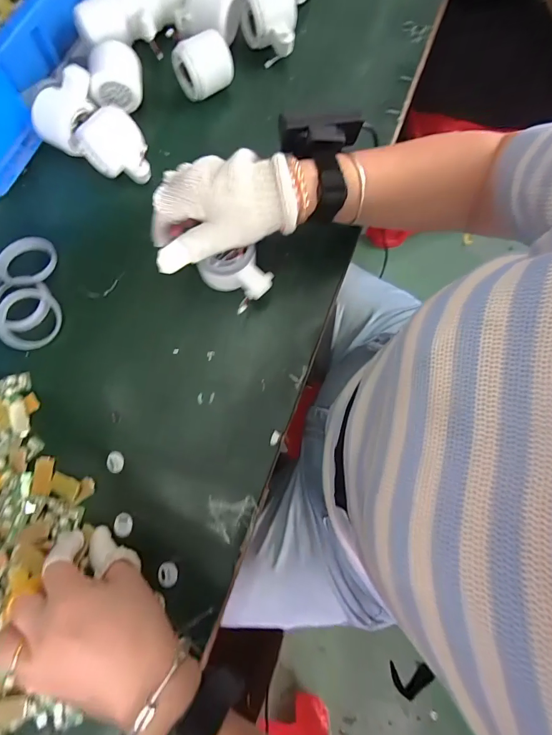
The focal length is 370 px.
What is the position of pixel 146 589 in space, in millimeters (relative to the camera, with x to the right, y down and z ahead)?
(-103, 162, 287)

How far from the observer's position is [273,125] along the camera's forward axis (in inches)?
17.30

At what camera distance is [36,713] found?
1.012 feet

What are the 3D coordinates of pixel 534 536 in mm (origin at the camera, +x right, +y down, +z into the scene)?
(122, 79, 206)

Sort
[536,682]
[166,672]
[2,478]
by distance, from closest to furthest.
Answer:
[536,682] → [166,672] → [2,478]

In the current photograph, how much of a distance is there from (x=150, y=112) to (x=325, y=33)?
0.261 meters

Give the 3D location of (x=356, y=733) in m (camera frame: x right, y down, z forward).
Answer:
(0.170, 0.848, 1.004)

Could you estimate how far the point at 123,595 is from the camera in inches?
10.79

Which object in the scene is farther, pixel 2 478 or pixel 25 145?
pixel 25 145

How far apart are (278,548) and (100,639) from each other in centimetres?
26.6

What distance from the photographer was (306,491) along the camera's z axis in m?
0.493

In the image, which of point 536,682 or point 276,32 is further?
point 276,32

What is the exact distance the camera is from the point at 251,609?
488 mm

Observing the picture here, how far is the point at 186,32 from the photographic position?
41.3 cm

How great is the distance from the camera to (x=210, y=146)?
1.388 ft

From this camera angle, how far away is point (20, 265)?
0.364 meters

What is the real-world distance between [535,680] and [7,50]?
2.147ft

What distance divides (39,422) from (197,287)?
20.6 cm

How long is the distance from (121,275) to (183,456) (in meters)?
0.204

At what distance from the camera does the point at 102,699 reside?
242mm

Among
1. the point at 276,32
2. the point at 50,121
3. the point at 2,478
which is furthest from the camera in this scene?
the point at 276,32

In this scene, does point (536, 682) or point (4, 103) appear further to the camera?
point (4, 103)

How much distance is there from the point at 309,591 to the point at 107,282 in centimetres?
43.4
